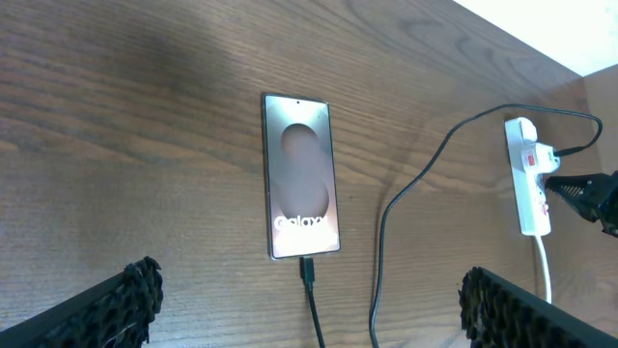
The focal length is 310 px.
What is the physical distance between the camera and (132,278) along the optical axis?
84 mm

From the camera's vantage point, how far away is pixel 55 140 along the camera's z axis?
0.226m

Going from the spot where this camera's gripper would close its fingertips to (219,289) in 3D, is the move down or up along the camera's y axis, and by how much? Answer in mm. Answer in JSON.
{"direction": "down", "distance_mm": 64}

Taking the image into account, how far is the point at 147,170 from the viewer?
0.254m

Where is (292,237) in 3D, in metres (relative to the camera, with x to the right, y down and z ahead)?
(-0.019, 0.060, 0.300)

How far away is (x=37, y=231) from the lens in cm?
21.2

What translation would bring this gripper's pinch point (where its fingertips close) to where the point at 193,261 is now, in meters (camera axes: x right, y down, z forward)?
(-0.097, 0.039, 0.164)

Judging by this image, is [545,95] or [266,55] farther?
[545,95]

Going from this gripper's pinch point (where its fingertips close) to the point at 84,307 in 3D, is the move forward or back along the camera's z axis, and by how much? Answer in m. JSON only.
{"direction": "back", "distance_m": 0.028}

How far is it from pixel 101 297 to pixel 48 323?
0.012 m

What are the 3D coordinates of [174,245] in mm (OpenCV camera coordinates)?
(-112, 57, 254)

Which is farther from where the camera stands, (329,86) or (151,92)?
(329,86)

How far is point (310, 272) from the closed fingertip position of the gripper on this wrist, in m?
0.221

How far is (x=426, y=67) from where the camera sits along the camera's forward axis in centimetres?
47.6

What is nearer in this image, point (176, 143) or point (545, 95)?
point (176, 143)

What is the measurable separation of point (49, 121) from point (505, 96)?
67.7 cm

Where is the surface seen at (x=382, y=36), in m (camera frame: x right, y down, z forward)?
(0.100, -0.193, 0.436)

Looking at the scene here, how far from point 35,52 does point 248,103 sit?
0.542 ft

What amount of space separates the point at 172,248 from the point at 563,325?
0.253 m

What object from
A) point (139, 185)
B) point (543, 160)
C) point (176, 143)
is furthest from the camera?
point (543, 160)

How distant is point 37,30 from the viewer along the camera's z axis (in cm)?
23.3

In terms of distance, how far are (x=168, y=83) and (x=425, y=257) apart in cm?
35.1

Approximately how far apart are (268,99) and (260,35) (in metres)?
0.074

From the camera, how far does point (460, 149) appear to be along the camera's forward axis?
48.2cm

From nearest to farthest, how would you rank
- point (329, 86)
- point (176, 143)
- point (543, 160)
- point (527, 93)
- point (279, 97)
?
point (176, 143)
point (279, 97)
point (329, 86)
point (543, 160)
point (527, 93)

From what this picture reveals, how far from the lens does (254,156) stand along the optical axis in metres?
0.305

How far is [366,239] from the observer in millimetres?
357
